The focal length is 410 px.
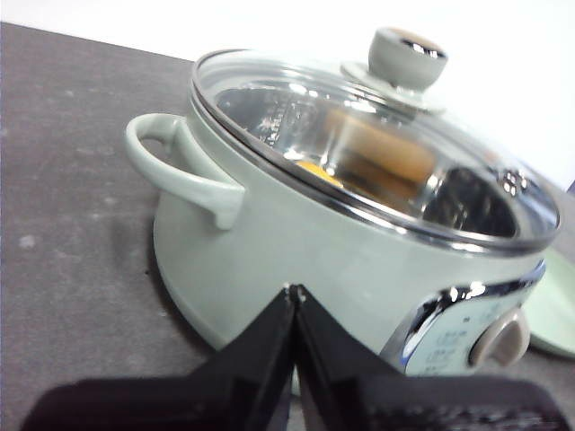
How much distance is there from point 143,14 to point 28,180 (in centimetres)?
45.2

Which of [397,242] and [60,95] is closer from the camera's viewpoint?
[397,242]

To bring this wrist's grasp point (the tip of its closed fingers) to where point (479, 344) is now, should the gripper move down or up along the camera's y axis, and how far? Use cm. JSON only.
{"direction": "down", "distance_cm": 3.7}

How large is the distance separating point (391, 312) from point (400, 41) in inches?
5.91

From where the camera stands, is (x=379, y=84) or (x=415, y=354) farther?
(x=379, y=84)

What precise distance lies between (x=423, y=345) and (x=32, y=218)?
0.27 meters

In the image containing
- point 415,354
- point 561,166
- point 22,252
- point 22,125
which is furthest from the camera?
point 561,166

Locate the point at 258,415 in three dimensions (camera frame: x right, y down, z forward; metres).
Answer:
(-0.006, 0.035, 0.072)

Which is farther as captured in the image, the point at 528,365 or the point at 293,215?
the point at 528,365

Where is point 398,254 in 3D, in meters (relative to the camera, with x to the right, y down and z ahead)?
(0.040, 0.015, 0.158)

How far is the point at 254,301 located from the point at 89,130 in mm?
333

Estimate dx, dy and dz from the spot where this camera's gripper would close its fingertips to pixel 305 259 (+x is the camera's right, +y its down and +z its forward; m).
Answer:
(0.004, -0.010, 0.028)

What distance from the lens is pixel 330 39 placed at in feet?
2.67

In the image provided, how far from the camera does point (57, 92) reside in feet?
1.52

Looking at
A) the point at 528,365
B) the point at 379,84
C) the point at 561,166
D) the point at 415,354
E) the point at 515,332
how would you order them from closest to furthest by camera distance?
the point at 415,354
the point at 515,332
the point at 379,84
the point at 528,365
the point at 561,166

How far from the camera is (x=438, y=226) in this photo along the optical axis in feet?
0.53

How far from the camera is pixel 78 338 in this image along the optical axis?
23.1 cm

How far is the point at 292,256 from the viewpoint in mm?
162

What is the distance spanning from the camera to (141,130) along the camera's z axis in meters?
0.18

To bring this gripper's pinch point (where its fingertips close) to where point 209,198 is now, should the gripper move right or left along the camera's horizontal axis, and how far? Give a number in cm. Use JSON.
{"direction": "left", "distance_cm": 3.3}

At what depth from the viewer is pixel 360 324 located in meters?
0.17

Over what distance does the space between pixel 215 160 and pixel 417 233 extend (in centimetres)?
8.8

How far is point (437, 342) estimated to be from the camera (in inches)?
7.38

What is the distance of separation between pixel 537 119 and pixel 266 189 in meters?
1.22

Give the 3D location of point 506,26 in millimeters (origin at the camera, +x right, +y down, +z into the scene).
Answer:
(475, -425, 918)

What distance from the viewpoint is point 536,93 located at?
1.07 meters

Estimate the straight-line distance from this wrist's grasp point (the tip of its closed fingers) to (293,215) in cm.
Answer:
3.5
